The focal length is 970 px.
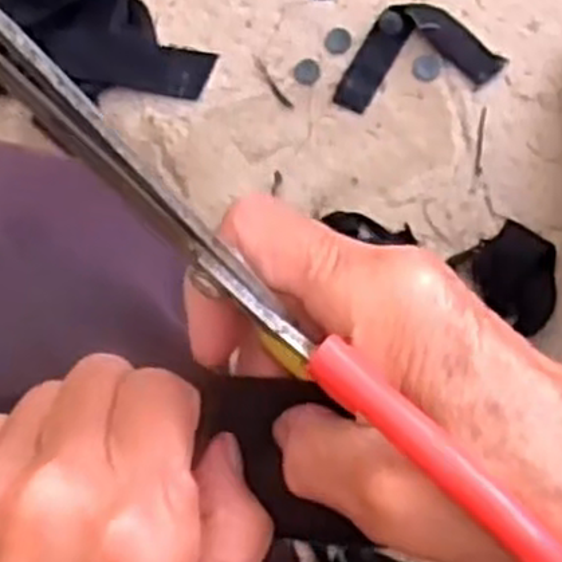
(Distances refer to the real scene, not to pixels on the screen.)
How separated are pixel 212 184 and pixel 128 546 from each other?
58.1 centimetres

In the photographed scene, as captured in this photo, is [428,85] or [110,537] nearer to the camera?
[110,537]

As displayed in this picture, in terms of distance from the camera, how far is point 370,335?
0.749 feet

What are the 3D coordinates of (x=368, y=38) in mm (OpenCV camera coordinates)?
(71, -197, 779)

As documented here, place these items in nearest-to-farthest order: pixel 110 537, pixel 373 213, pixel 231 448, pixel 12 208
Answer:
pixel 110 537 < pixel 231 448 < pixel 12 208 < pixel 373 213

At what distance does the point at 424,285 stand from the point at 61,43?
633 millimetres

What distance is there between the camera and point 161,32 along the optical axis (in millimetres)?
798

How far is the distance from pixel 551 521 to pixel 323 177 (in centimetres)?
57.0

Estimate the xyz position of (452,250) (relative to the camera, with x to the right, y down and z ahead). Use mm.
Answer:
(135, -24, 756)

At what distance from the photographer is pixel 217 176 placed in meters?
0.782

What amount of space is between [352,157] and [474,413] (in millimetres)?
562

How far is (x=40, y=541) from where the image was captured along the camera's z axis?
0.221 metres

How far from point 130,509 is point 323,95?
23.39 inches

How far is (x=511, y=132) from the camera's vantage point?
2.504 feet

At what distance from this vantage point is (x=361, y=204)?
76.7cm

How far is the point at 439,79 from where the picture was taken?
774mm

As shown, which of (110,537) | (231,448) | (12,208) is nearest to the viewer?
(110,537)

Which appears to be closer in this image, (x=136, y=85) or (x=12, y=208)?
(x=12, y=208)

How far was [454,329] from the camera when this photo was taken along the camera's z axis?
0.227 meters

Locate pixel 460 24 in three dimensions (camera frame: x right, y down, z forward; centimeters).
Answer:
(14.7, -21.1, 78.0)

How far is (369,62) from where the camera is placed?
2.541 ft

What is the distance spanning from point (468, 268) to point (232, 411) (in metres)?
0.485

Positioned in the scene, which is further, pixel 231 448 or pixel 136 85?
pixel 136 85
